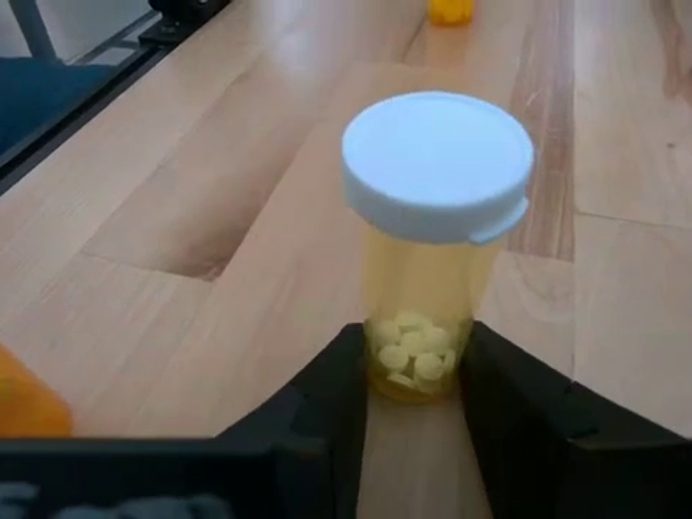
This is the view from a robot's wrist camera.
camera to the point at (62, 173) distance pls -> around 15.2cm
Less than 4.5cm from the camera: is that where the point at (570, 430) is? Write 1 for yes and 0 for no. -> 0
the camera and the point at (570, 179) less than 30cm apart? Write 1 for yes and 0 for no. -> 1
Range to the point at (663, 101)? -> around 15.5cm
